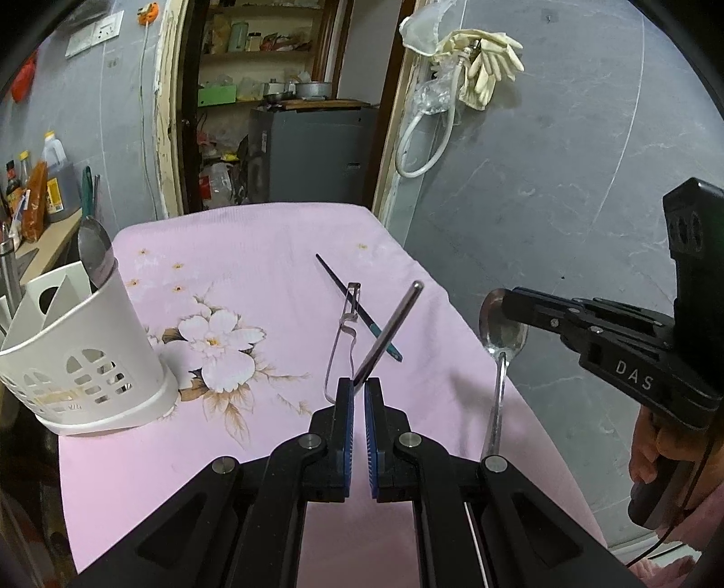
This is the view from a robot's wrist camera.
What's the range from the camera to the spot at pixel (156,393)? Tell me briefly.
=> The camera is separated from the spot at pixel (156,393) by 17.2 centimetres.
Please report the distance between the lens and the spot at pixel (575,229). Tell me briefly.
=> Relative to the camera, the spot at pixel (575,229) sits at a depth of 45.6 centimetres.
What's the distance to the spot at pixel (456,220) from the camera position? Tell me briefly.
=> From the viewpoint of this photo, the spot at pixel (456,220) is 80.1 centimetres away.
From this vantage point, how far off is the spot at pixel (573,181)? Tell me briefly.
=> Looking through the camera, the spot at pixel (573,181) is about 42.1 centimetres away.
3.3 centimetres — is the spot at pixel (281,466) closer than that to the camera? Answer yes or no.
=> no
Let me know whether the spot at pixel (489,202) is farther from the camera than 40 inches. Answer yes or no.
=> no
